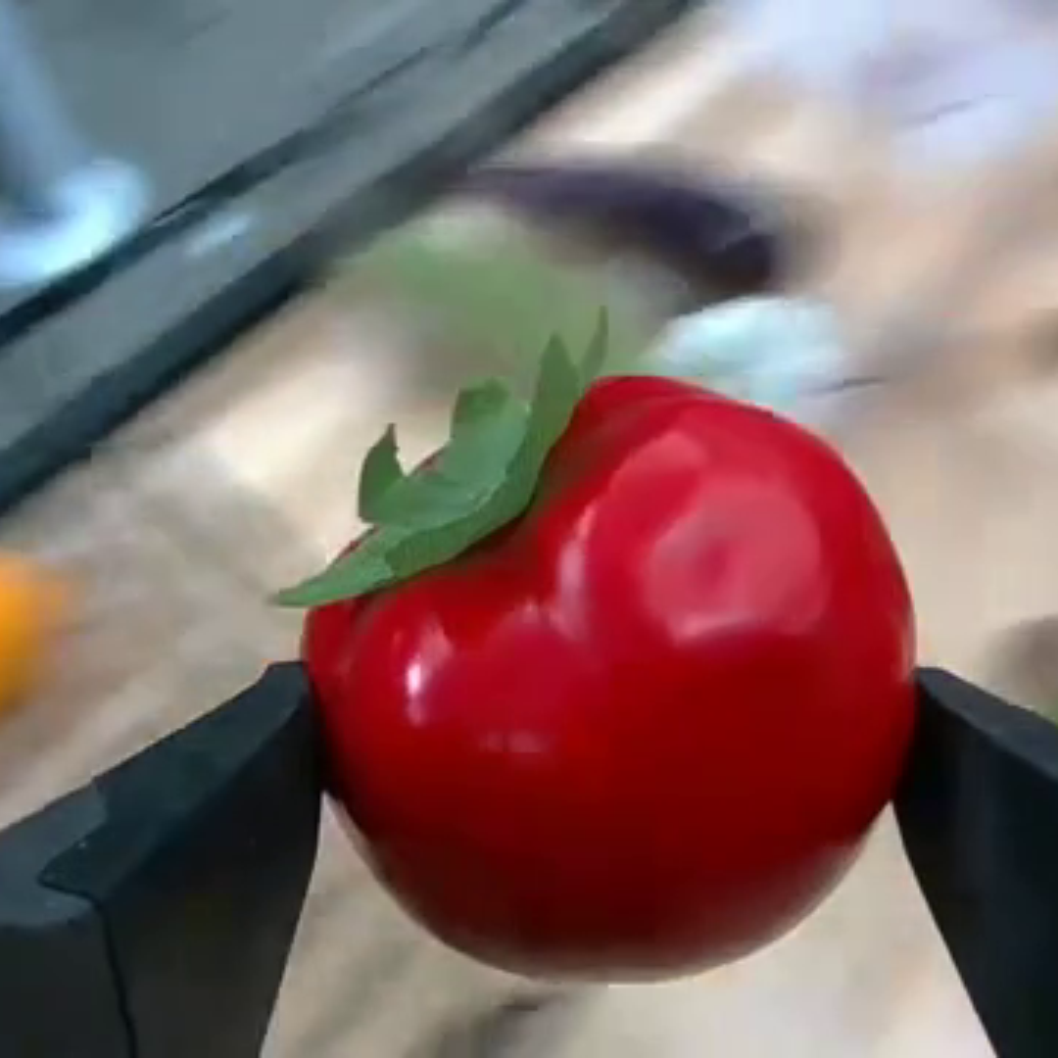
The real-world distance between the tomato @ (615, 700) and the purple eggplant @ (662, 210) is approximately 0.37 meters.
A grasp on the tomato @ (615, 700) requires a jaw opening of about 0.06 meters.
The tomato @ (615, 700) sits 0.08 meters from the camera.
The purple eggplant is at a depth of 0.41 meters.
